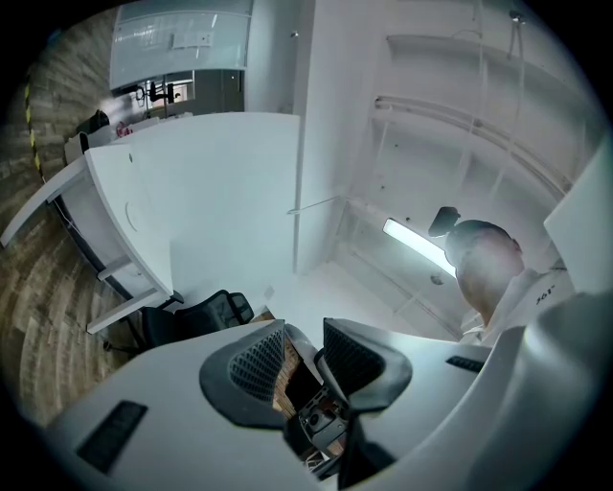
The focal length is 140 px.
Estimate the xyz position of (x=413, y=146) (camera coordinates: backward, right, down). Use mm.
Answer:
(-1364, 1363, -1254)

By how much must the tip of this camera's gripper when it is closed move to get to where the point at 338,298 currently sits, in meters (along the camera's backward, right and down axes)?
(-2.127, 0.530, 0.819)

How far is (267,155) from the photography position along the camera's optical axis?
3.708 ft

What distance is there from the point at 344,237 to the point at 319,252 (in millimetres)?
531

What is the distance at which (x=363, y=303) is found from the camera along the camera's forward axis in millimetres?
2173

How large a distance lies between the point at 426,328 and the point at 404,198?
2.037m

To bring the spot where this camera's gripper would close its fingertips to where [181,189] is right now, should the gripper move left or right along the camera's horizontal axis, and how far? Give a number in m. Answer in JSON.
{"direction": "left", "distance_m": 0.923}

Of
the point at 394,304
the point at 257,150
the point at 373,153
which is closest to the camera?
the point at 257,150

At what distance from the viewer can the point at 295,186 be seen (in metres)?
1.501

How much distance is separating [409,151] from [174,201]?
2546 millimetres

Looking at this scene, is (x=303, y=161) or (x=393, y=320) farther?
(x=393, y=320)

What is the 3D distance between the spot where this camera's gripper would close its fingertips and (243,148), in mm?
1292

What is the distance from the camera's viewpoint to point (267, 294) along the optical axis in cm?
218.3

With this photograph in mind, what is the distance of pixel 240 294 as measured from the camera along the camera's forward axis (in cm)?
133.0

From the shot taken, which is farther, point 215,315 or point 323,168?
point 323,168

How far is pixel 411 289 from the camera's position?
5.930 ft

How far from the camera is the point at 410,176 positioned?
155.5 cm

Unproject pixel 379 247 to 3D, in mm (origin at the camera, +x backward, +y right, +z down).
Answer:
(-2064, 1134, 42)

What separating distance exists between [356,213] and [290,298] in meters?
1.693

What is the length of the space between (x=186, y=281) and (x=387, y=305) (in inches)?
112.21

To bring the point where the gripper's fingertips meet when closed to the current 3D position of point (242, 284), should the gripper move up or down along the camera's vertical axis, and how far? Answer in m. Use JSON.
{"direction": "down", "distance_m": 0.463}

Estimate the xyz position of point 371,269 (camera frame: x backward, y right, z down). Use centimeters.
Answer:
(-224.4, 108.2, 40.9)

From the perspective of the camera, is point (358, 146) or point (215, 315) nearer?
point (215, 315)

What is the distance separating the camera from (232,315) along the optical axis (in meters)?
1.389

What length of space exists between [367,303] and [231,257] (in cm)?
212.2

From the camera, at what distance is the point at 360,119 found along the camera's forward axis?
1.420 metres

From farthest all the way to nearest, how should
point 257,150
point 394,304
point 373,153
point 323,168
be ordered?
1. point 394,304
2. point 373,153
3. point 323,168
4. point 257,150
